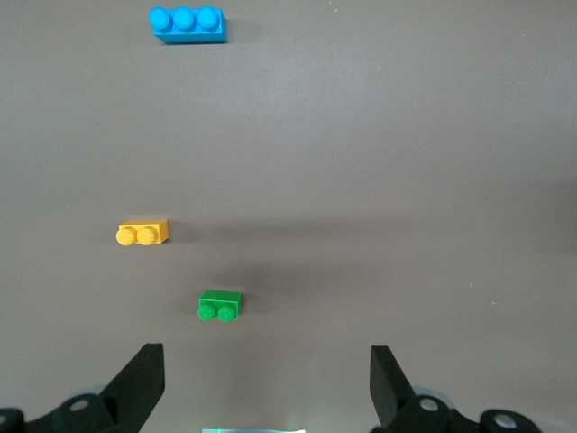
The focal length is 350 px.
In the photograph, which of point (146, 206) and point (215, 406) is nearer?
point (146, 206)

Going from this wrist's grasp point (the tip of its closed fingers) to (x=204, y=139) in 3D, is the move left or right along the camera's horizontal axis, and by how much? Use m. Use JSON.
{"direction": "left", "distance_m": 0.124}

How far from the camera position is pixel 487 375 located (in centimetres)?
62.7

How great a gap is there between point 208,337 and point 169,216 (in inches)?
8.82

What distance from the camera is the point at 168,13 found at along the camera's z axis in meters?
0.456

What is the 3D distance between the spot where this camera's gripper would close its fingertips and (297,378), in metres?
0.515

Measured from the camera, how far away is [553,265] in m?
0.582

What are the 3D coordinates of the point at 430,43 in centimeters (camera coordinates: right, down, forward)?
(20.5, -26.0, 51.0)

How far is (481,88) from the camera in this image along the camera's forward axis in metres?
0.524

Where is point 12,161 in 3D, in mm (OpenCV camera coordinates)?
(-438, -92, 543)

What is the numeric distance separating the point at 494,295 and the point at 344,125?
0.386m

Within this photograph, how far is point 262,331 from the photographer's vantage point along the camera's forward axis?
60.9cm

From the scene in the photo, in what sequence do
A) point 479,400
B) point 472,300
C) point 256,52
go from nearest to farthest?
point 256,52
point 472,300
point 479,400

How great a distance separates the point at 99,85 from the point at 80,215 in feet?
0.676

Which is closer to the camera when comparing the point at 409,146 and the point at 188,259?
the point at 409,146

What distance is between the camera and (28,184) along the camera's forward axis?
1.808 feet

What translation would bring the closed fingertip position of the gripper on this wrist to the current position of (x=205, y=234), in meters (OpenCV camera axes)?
(-0.130, -0.040, 0.407)

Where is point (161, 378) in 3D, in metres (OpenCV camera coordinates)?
(-0.063, 0.077, 0.169)

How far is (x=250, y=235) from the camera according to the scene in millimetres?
572

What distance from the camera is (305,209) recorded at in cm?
56.3

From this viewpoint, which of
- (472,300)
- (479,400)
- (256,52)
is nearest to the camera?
(256,52)

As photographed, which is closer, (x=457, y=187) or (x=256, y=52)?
(x=256, y=52)

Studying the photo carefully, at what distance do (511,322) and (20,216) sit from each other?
84.6 cm

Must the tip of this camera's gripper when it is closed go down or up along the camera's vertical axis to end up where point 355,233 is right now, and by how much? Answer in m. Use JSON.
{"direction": "up", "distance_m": 0.041}

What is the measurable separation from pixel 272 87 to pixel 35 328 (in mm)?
577

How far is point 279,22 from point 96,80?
0.943 feet

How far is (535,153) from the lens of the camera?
543mm
